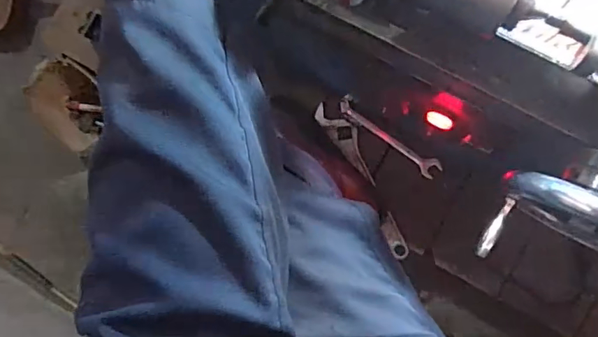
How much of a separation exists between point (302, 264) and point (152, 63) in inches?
6.20

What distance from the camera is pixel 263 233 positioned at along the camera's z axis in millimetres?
272

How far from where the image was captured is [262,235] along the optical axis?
0.270 metres

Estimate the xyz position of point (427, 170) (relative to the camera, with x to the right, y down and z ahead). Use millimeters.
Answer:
(217, 3, 838)

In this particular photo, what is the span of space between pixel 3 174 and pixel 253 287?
139.9 centimetres

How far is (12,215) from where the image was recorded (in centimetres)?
141.0

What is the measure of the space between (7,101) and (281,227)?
1.393m

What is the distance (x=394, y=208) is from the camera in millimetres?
863

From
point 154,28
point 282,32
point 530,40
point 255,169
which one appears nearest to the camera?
point 154,28

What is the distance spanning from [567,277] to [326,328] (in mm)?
636

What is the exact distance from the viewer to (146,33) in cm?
24.3

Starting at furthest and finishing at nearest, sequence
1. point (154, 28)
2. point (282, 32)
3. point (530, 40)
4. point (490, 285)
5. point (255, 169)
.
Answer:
1. point (490, 285)
2. point (282, 32)
3. point (530, 40)
4. point (255, 169)
5. point (154, 28)

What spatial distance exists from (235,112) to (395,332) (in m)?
0.194

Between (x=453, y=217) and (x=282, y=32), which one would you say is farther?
(x=453, y=217)

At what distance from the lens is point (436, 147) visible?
82.7cm

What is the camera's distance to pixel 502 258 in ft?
2.677

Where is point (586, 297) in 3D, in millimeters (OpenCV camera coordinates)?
(461, 207, 800)

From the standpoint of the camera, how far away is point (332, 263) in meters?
0.341

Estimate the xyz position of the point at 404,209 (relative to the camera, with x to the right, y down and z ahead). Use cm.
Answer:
(18.1, 7.0, 85.8)

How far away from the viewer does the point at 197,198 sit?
0.819ft

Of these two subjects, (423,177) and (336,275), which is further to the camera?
(423,177)

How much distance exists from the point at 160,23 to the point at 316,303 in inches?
7.74
